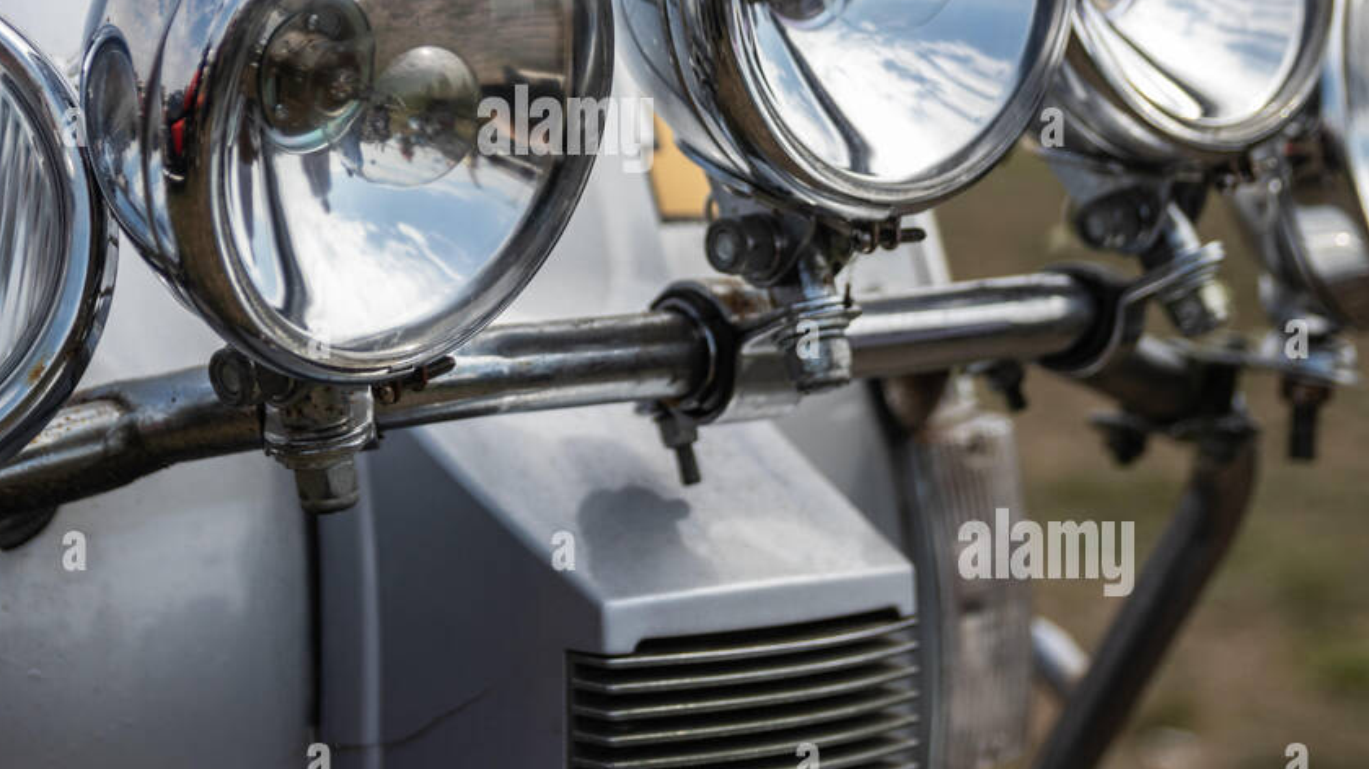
Depth to the louvred vent grille at pixel (742, 725), please.
89.7 cm

Is distance camera to the chrome spotlight housing at pixel (352, 88) smaller than 40 cm?
no

please estimate depth for the surface at (514, 171)
82.1 cm

How far is the surface at (62, 665) from me, looking through this camera?
90.4 cm

